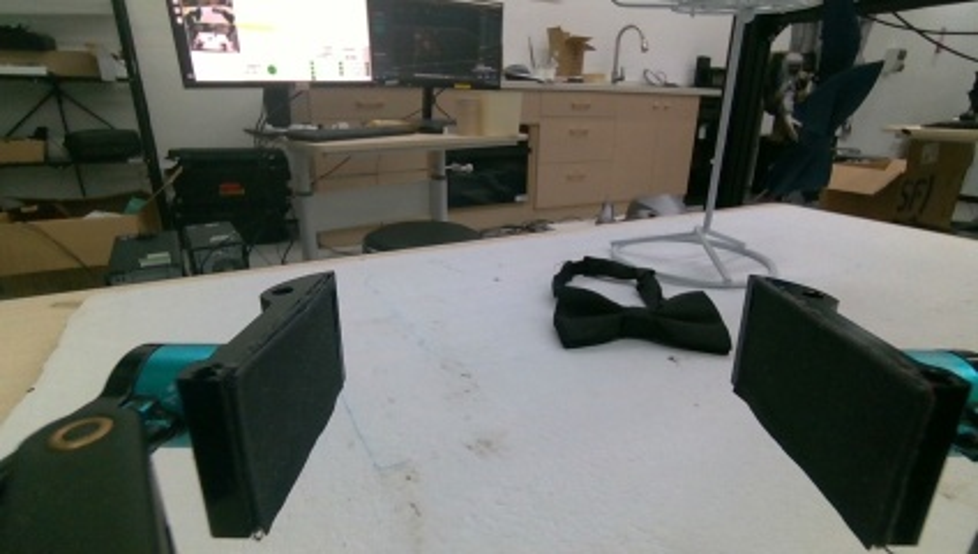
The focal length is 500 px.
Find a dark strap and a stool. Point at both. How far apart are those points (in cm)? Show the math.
Dark strap: pixel (676, 322), depth ≈ 29.2 cm
Stool: pixel (402, 236), depth ≈ 130.0 cm
Difference in the image plane ≈ 35.9 cm
Depth difference = 130.0 − 29.2 = 100.8 cm
Straight-line distance = √(difference in the image plane² + depth difference²) = √(35.9² + 100.8²) = 107.0 cm
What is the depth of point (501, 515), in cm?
17.2
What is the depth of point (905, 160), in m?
2.00
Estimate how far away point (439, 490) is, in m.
0.18
